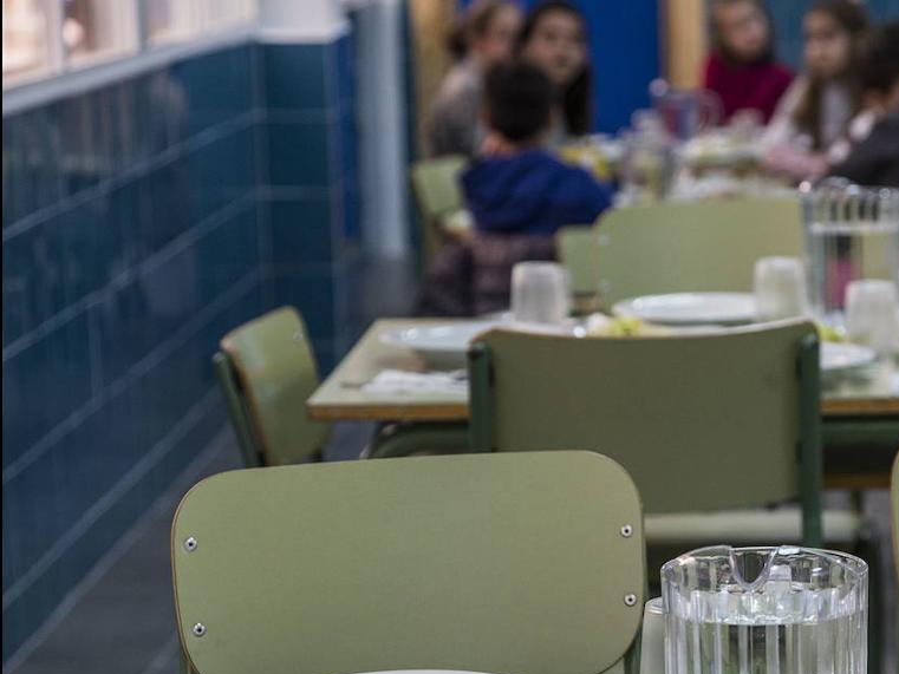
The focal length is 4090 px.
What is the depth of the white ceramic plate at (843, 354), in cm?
419.4
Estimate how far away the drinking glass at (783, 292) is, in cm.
462.8
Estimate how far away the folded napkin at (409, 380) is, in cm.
418.5
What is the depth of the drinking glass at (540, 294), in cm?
455.3
